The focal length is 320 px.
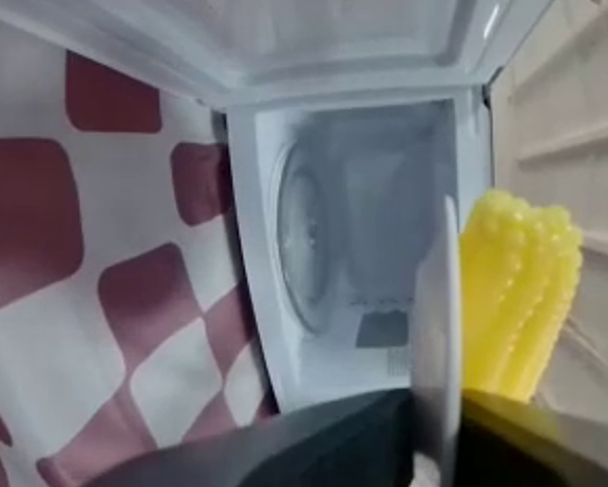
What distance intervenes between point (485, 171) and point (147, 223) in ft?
0.88

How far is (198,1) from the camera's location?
0.13 metres

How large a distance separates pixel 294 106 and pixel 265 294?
0.18 meters

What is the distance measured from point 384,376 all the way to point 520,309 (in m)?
0.27

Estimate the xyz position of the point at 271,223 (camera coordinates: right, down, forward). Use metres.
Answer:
(-0.031, -0.019, 0.313)

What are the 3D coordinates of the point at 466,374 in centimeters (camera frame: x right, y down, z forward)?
(5.6, 4.9, 9.9)

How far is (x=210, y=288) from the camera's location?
0.30 meters

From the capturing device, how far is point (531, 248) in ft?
0.29

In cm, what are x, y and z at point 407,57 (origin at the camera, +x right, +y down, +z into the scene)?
(6.3, -12.7, 18.6)

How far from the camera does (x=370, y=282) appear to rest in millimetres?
556

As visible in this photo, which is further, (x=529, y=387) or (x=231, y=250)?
(x=231, y=250)

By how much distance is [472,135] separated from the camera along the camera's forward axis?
0.765 ft

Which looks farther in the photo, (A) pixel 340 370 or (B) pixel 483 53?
(A) pixel 340 370

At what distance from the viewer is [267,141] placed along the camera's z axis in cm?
30.1

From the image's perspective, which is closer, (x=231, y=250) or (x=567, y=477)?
(x=567, y=477)

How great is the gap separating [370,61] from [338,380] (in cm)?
30.8

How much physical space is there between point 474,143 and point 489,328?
0.650ft

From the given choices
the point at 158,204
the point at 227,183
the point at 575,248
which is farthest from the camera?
the point at 227,183

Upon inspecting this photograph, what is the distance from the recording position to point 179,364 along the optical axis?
245mm

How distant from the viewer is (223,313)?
1.019ft

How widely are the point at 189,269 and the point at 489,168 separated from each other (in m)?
0.27

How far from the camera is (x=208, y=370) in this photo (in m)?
0.28

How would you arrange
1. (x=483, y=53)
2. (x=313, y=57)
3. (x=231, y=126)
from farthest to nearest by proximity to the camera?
(x=231, y=126), (x=313, y=57), (x=483, y=53)
